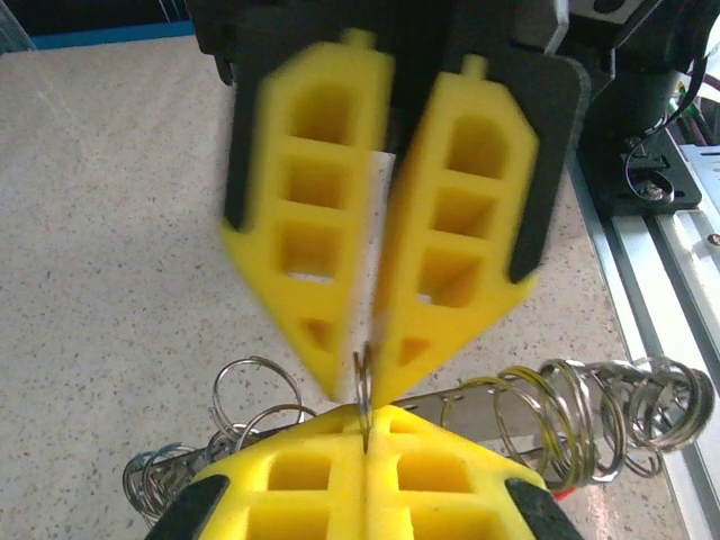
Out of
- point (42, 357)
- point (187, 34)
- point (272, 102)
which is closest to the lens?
point (272, 102)

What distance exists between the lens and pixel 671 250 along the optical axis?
0.962 feet

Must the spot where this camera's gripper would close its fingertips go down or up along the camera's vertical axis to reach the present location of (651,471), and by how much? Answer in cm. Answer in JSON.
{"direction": "down", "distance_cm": 6.6}

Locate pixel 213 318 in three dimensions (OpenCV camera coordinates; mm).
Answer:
(-103, 35, 306)

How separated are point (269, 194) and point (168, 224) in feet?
1.083

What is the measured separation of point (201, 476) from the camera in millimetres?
65

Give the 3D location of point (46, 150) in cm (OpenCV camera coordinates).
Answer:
(-33.2, -12.6, 45.9)

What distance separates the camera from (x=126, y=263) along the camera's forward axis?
1.141 ft

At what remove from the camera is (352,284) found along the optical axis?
77 mm

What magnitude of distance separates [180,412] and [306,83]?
0.250 metres

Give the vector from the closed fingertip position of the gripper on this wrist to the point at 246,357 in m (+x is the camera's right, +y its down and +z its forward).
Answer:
(-0.075, 0.023, 0.191)

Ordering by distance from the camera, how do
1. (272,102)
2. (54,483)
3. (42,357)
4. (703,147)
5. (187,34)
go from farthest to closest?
(187,34) → (703,147) → (42,357) → (54,483) → (272,102)

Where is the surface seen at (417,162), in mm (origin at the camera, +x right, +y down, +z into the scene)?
(11, -19, 80)

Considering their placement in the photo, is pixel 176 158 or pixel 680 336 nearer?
pixel 680 336

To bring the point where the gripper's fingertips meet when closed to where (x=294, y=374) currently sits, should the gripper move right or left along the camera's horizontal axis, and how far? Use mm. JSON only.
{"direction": "left", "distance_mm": 42}

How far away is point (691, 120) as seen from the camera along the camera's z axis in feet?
1.198

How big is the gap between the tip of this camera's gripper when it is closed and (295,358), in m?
0.194

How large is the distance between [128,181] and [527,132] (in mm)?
419

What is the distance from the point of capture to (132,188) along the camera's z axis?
0.403 m

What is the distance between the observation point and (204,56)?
0.539 meters

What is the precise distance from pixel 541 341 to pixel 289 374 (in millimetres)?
157

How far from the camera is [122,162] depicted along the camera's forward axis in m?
0.429

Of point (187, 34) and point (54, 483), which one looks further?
point (187, 34)

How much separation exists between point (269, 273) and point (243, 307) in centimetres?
24.4

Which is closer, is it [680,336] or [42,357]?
[680,336]

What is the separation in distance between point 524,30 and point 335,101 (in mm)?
35

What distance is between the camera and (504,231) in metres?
0.077
